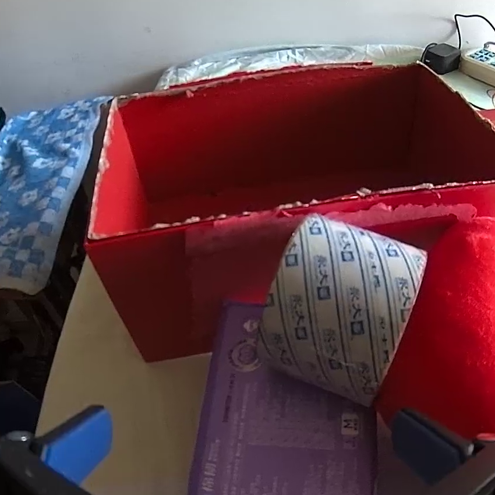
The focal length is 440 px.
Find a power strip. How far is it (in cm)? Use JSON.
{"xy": [484, 63], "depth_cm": 53.4}
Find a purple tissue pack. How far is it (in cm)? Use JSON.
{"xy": [283, 452], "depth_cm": 20.0}
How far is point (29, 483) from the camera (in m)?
0.070
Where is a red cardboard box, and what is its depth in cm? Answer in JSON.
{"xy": [209, 174], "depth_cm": 39.1}
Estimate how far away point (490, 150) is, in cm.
26.6
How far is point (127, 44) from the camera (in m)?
0.606
